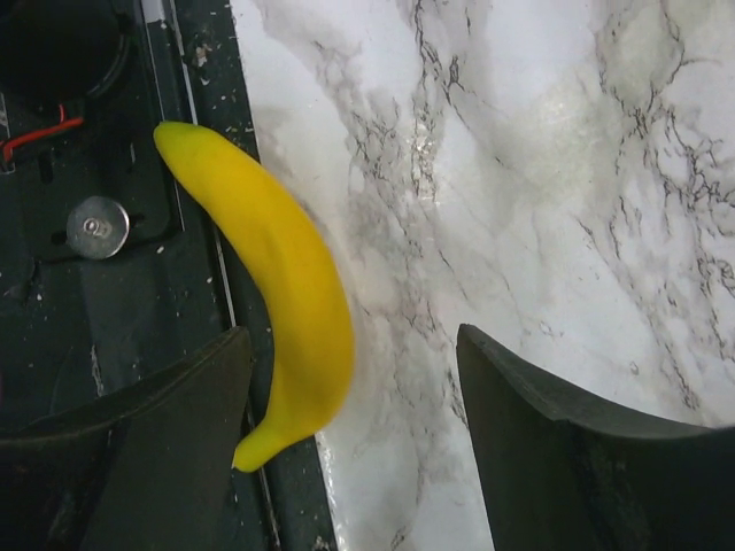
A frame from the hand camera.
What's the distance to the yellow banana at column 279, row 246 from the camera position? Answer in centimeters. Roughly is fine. Approximately 18 cm
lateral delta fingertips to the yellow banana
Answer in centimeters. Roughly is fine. 3 cm left
